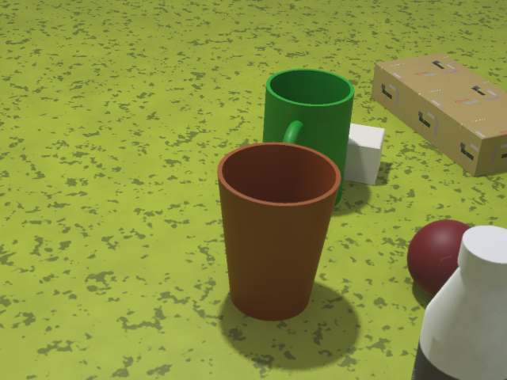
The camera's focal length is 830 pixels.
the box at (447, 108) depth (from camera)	78.0 cm
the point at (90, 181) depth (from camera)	71.5 cm
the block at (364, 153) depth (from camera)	71.9 cm
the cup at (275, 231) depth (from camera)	52.2 cm
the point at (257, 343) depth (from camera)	55.3 cm
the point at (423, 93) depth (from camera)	80.6 cm
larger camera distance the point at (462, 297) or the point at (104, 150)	the point at (104, 150)
